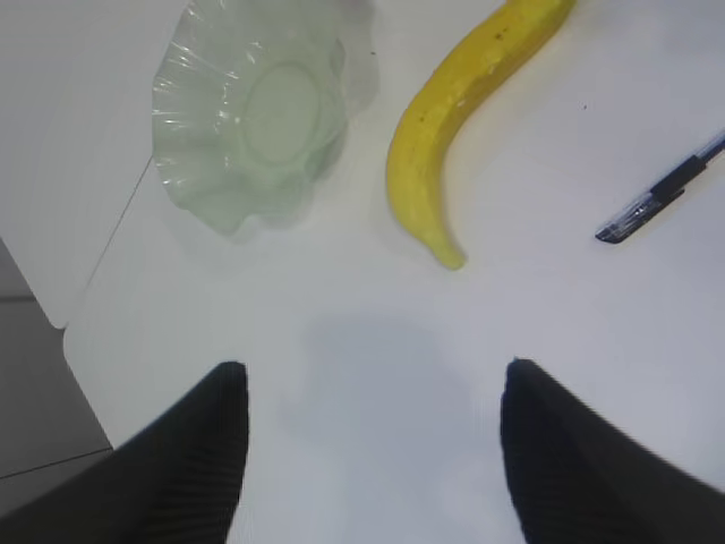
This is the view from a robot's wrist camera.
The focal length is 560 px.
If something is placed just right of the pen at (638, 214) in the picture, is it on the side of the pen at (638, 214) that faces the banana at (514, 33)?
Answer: no
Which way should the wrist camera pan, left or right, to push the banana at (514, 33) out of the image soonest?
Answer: left
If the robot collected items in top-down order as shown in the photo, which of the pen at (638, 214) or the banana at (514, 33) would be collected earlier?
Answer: the banana
